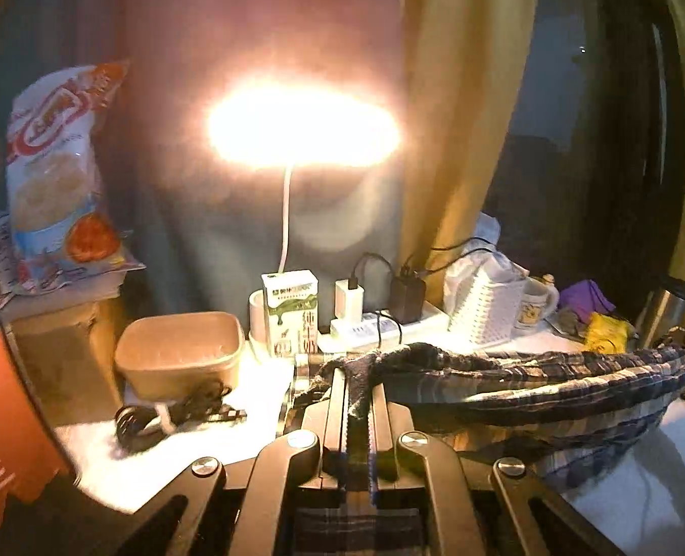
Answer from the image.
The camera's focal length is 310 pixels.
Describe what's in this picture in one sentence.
A two-jawed gripper holds a plaid cloth over a cluttered white tabletop with a glowing lamp, a carton, a tan container, chargers and a snack bag, with curtains behind.
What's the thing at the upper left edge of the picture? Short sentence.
It's a shiny plastic food packet with red lettering.
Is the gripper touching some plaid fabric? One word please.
Yes
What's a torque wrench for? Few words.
Tightening bolts to a set torque
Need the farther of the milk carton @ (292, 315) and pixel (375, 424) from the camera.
the milk carton @ (292, 315)
